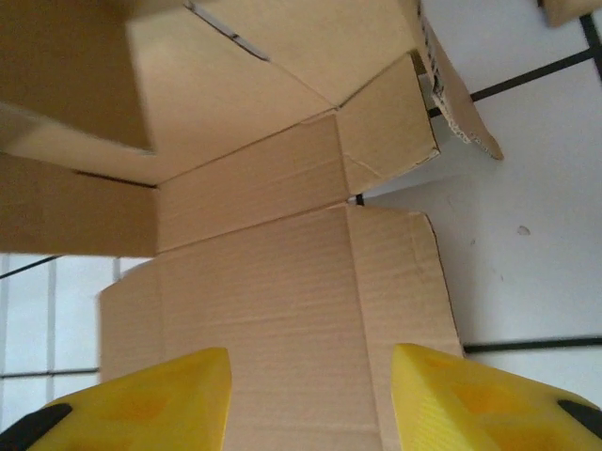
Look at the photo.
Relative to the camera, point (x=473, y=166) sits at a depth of 151 millimeters.
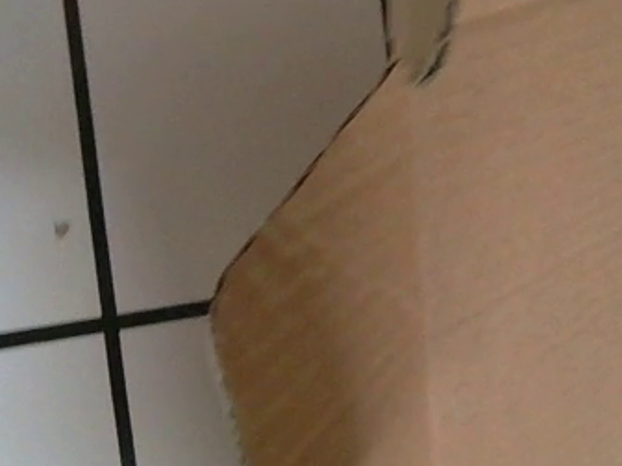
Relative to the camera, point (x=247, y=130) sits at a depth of 199 millimeters.
